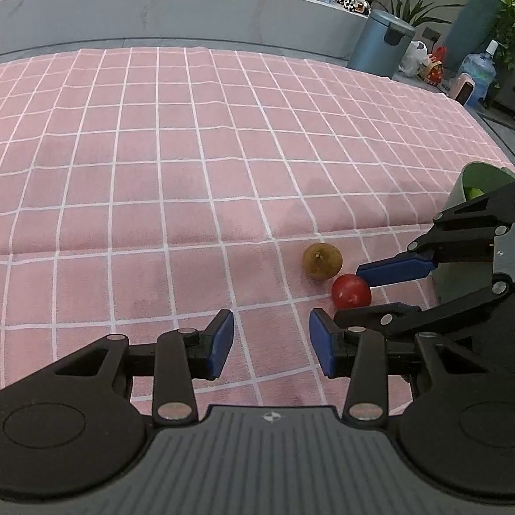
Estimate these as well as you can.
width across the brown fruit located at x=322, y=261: 2.9 centimetres
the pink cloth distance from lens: 26.4 centimetres
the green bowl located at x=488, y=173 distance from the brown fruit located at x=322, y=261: 20.4 centimetres
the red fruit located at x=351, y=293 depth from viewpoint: 20.8 centimetres
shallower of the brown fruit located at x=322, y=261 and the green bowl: the brown fruit
